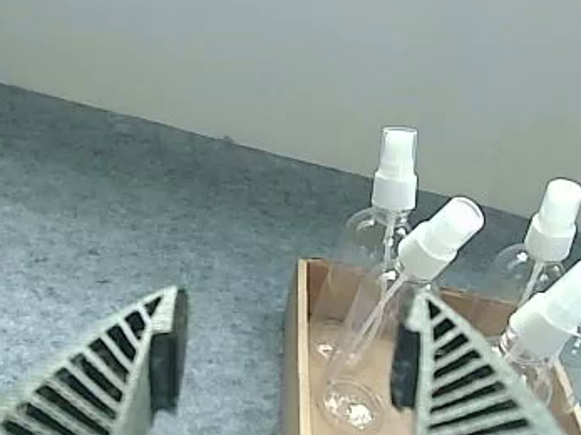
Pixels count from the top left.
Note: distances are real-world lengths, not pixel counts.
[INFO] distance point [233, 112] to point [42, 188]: 17.9 centimetres
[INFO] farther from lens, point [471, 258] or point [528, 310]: point [471, 258]
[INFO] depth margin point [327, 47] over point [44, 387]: 49.1 centimetres
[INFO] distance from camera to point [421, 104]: 61.3 centimetres
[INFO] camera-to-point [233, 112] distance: 62.6 centimetres
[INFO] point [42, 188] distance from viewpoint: 51.8 centimetres
